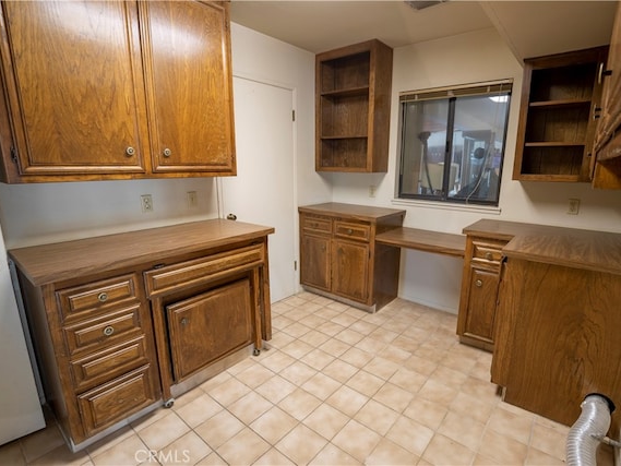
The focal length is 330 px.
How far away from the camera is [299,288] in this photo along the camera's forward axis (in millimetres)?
3510

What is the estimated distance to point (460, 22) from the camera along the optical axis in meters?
2.37

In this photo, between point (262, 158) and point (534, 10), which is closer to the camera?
point (534, 10)

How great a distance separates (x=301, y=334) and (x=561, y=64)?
2597mm

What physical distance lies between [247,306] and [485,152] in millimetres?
2267

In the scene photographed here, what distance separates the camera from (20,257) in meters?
1.60

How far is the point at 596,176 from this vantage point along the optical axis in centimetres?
151

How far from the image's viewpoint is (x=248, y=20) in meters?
2.47

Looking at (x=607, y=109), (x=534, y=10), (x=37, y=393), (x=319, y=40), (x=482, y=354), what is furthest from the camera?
(x=319, y=40)

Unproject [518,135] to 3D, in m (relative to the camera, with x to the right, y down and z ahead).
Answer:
(1.46, -0.68, 2.21)

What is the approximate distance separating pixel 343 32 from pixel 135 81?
5.57ft

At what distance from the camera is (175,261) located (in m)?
1.78

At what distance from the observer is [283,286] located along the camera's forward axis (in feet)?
10.9

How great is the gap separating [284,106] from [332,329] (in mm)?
2045

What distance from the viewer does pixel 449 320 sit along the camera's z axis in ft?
9.33

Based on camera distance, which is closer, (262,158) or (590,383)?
(590,383)

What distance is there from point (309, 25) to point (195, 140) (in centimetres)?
135

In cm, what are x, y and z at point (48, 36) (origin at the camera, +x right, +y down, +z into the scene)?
(-113, -85, 146)

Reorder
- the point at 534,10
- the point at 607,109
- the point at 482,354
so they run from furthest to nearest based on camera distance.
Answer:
the point at 482,354 → the point at 534,10 → the point at 607,109

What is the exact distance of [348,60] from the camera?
3.23 meters

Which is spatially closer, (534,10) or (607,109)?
(607,109)

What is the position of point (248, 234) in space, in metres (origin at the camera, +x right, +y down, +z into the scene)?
(-0.39, 0.01, 2.08)

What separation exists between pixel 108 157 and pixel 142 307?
2.57ft
